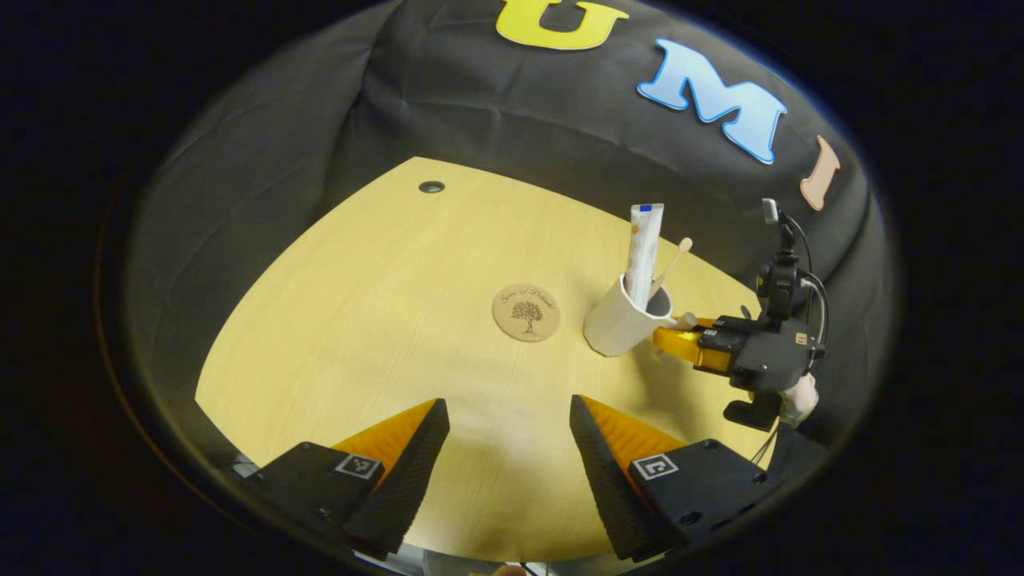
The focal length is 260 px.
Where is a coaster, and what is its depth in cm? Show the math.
Position in the image: (524, 309)
Endpoints: (493, 304), (558, 320)
Size in the image = sqrt((558 - 493)**2 + (320 - 304)**2) = 67 px
Actual size ~ 9.5 cm
Distance = focal length * actual size / size in the image = 260 * 9.5 / 67 = 36.9 cm
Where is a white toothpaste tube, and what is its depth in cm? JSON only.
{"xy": [645, 213], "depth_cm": 22.5}
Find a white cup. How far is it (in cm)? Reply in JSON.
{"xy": [620, 325], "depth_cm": 28.6}
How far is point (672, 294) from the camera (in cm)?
40.1
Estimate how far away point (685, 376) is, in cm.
32.7
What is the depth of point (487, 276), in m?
0.376
